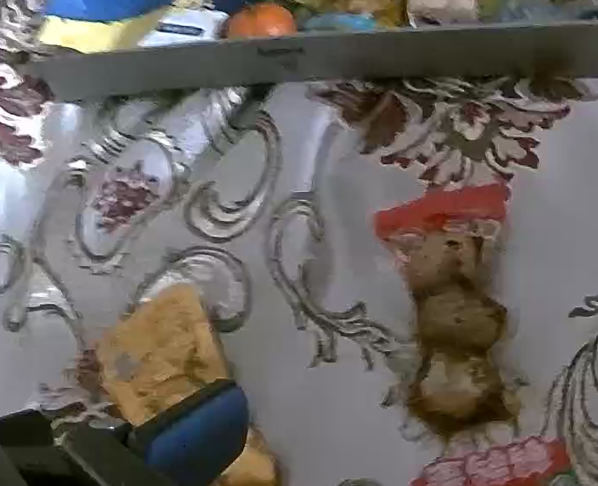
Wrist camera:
### is pixel <9, 29> more distant from the lens than pixel <380, 205>
yes

### How big is the depth gap between pixel <112, 303> and pixel <467, 262>?
approx. 5.5 cm

### Camera distance of pixel <156, 58>?
approx. 34.2 cm

### So how far away from us is pixel <96, 295> in this picture?
approx. 32.0 cm

### Tell me the distance between pixel <112, 303> and pixel <9, 29>.
approx. 22.4 cm

